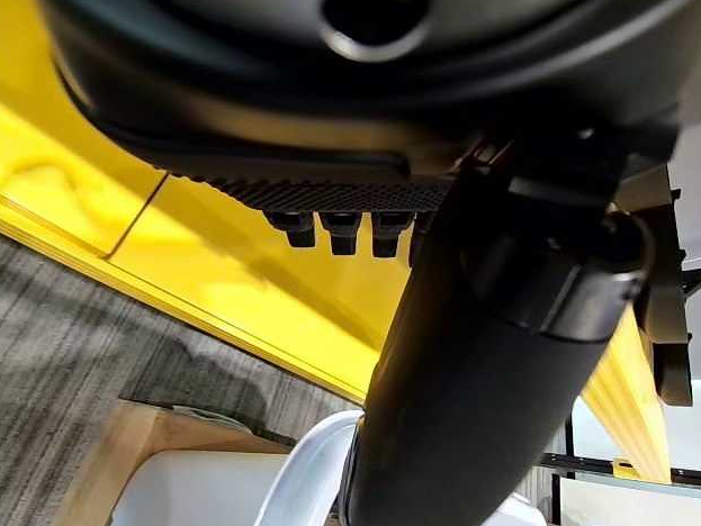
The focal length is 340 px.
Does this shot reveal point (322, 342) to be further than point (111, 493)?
Yes

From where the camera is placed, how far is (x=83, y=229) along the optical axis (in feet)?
1.127

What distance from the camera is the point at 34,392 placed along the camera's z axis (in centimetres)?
42.7

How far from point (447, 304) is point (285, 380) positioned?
656 millimetres

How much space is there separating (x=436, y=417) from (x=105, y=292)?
557 mm

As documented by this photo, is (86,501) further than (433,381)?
Yes

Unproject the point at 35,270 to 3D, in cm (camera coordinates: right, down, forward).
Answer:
(-39.6, 1.0, 45.1)

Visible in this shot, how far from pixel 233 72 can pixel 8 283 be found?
0.555m

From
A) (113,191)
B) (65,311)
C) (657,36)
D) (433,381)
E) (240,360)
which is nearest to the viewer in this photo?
(657,36)

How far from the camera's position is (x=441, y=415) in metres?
0.067

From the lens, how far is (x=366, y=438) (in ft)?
0.267

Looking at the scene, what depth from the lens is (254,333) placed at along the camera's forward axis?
447 millimetres

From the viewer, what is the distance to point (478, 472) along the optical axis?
0.071 m

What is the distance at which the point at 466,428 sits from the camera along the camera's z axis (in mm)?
66

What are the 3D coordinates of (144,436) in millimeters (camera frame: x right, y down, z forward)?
(-238, 202, 403)

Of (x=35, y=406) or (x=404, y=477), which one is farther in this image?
(x=35, y=406)

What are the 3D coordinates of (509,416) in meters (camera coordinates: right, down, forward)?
(0.030, 0.029, 0.063)

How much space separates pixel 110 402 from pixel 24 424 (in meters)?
0.087

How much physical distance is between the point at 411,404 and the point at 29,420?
1.816 ft

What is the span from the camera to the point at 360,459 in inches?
3.33

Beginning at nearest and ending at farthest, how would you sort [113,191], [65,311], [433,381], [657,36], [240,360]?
[657,36]
[433,381]
[113,191]
[65,311]
[240,360]

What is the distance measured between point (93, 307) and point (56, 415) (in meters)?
0.139

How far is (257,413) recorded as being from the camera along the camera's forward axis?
609mm
